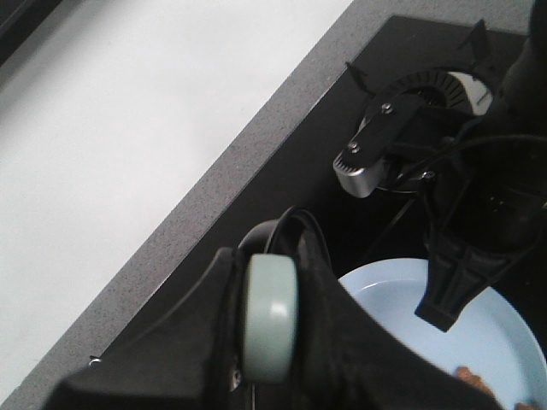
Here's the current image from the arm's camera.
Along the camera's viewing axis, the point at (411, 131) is 26.0cm out.
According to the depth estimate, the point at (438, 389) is 5.9cm from the camera.
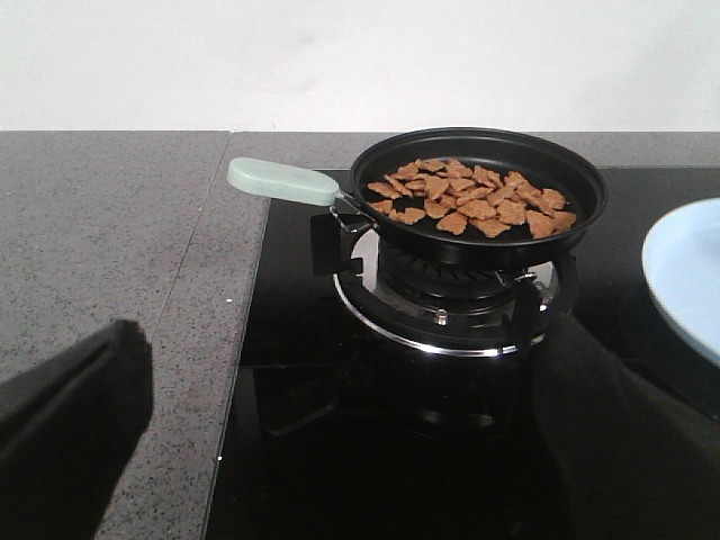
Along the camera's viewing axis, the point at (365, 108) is 63.2cm out.
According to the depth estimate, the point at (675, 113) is 64.9cm from the camera.
